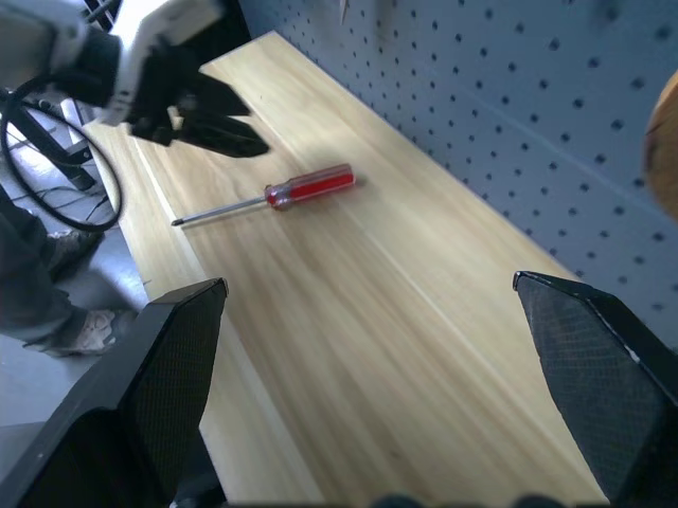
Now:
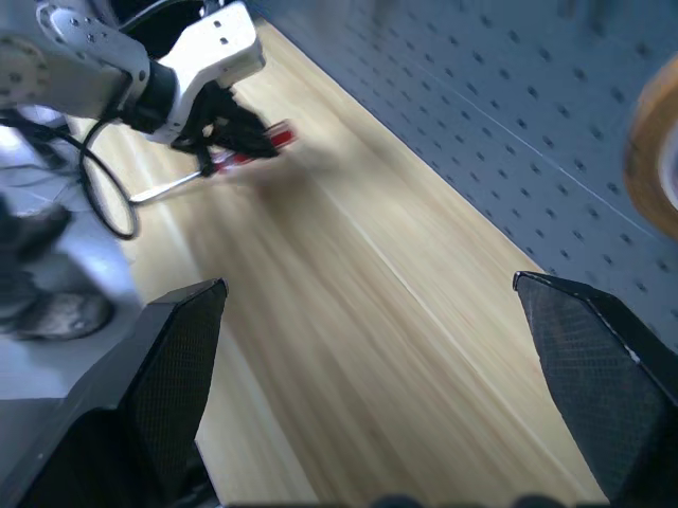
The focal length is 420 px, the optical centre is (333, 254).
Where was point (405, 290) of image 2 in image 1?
[421, 299]
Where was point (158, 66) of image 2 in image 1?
moved
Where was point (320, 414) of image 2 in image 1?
[337, 433]
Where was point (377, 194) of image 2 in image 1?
[390, 200]
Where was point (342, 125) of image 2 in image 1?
[351, 130]
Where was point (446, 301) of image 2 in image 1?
[465, 309]
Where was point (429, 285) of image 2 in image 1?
[447, 293]
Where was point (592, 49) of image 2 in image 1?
[605, 34]
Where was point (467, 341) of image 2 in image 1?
[489, 351]
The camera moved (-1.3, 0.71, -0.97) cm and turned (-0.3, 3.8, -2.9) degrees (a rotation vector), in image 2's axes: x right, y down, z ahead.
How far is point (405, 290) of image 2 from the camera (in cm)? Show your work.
Same point in image 1: (421, 299)
Lens distortion: small
Corrected for the turn = (421, 299) rotated by (0.3, -3.8, 2.9) degrees = (390, 300)
Disparity in x = 390 - 405 = -15 px
Pixels from centre = 390 - 333 = 57 px
Depth = (focal length · move right - pixels from centre · move ahead) / disparity = (420 · (-1.3) - 57 · (-0.97)) / (-15) = (-546 - (-55.29)) / (-15) = -490.71 / (-15) = 32.7 cm
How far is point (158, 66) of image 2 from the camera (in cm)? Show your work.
Same point in image 1: it moved, so can't triangulate
Depth ≈ 29.5 cm
